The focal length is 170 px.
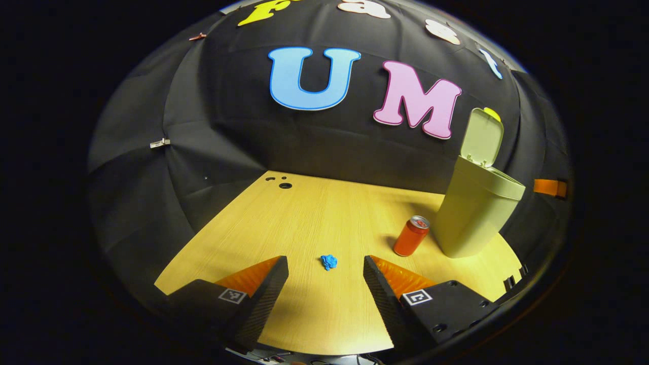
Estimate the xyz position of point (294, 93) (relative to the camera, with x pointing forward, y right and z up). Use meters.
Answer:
(0.493, -0.112, 0.393)

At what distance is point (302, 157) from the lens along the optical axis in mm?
679

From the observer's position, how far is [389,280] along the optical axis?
9.8 centimetres

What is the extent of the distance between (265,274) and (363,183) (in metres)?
0.671

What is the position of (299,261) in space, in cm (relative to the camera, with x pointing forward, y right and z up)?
(32.6, -5.6, -18.8)

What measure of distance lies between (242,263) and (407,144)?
715mm

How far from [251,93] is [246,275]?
67.4 cm

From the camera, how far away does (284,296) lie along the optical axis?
23.6cm

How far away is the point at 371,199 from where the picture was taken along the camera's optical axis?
63.3cm

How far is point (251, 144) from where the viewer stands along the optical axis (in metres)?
0.638

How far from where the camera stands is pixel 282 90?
0.487 meters

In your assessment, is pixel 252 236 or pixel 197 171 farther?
pixel 197 171

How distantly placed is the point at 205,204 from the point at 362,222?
70.1 centimetres

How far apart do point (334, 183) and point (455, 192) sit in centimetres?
50.0

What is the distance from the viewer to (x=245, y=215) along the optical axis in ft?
1.456

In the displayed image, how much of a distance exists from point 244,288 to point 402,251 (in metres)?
0.385

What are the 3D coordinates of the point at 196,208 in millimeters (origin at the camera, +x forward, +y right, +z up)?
(582, -599, -108)

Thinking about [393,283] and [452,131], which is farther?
[452,131]

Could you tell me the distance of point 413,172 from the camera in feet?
2.140

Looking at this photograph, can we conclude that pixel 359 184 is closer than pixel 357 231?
No

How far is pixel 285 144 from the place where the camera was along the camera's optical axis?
0.642 metres

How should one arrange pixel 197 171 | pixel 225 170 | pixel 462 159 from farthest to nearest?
1. pixel 225 170
2. pixel 197 171
3. pixel 462 159

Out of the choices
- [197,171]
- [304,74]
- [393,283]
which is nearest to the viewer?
[393,283]
